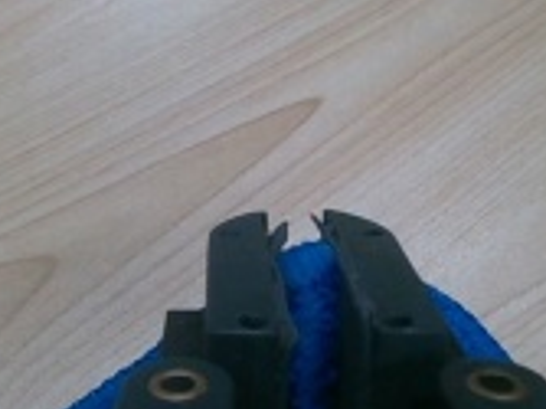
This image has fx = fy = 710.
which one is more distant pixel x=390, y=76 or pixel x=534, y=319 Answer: pixel x=390, y=76
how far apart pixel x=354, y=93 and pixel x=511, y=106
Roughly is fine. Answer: 4 centimetres
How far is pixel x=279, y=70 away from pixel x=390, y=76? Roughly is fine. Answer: 3 centimetres
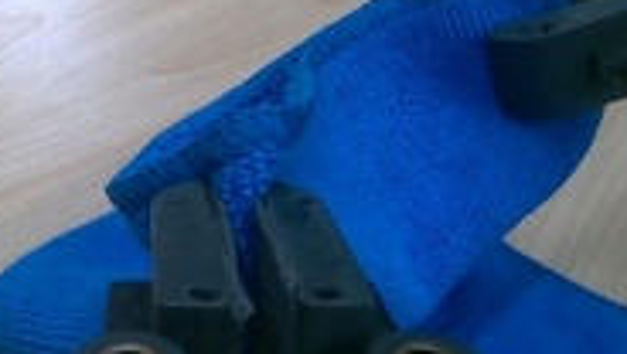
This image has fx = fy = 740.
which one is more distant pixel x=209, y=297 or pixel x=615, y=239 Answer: pixel x=615, y=239
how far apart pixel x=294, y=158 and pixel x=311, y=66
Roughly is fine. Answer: 2 centimetres
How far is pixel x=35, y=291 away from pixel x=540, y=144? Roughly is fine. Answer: 12 centimetres
